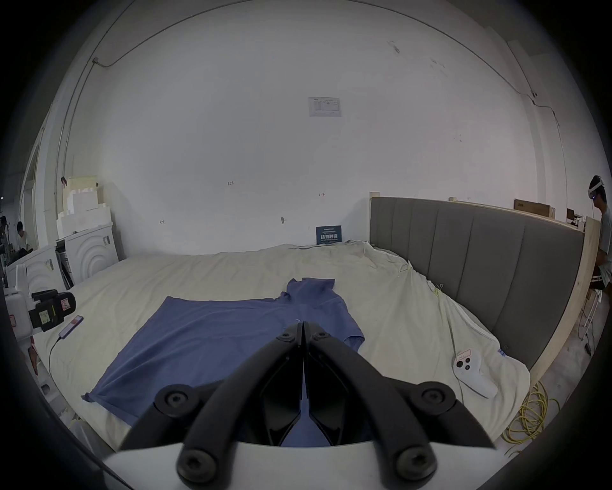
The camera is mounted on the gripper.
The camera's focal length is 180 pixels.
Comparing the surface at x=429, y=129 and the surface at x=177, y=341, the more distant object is the surface at x=429, y=129.
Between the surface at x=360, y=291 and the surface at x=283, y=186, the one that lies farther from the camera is the surface at x=283, y=186.
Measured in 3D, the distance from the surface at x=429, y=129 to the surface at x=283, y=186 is 1293mm.
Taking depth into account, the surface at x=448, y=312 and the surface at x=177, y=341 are 729mm apart.
